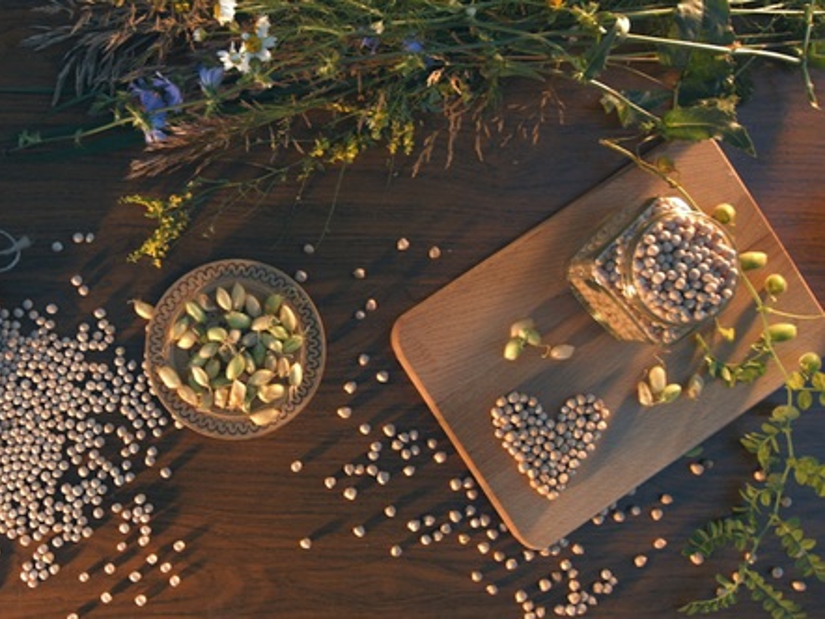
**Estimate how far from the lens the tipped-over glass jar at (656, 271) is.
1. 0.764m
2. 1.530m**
1

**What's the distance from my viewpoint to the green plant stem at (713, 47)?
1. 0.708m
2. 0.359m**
1

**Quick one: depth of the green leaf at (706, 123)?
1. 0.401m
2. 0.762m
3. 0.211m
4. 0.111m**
2

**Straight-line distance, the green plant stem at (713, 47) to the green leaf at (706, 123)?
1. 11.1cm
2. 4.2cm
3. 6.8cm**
3

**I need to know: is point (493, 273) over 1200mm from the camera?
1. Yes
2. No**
2

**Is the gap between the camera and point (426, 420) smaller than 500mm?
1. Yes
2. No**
2

